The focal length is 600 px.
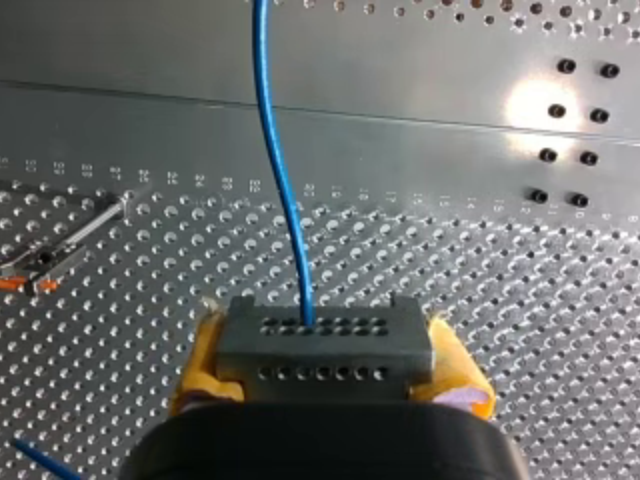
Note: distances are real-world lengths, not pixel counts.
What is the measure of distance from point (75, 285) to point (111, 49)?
6.92 inches

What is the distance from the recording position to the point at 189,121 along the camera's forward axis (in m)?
0.42

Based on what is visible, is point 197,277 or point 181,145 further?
point 197,277

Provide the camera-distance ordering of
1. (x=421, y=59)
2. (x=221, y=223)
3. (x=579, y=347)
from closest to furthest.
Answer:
(x=421, y=59)
(x=221, y=223)
(x=579, y=347)

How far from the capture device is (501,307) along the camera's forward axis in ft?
1.53

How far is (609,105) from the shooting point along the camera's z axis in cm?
42.5

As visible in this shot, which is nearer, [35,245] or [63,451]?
[35,245]

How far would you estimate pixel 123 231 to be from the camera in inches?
17.57

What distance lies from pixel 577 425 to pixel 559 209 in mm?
188

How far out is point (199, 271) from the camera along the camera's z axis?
0.46m

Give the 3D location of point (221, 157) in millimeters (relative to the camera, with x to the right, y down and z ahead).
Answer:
(-71, -59, 433)

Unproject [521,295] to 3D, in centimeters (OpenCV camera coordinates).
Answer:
(15.5, 4.2, 46.5)

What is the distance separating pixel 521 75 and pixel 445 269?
14.7cm

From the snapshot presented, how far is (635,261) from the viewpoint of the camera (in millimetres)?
460

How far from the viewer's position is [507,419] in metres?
0.49

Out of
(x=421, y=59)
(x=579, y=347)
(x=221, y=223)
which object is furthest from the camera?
(x=579, y=347)

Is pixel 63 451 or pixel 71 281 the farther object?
pixel 63 451

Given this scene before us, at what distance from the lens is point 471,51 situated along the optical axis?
41.4cm

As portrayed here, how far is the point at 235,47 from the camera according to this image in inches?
16.17

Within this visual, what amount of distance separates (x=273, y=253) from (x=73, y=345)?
176 millimetres

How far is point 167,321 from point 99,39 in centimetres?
20.9

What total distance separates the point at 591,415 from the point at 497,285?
144 millimetres

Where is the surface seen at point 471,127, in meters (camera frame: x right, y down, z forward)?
(0.107, -0.080, 0.429)
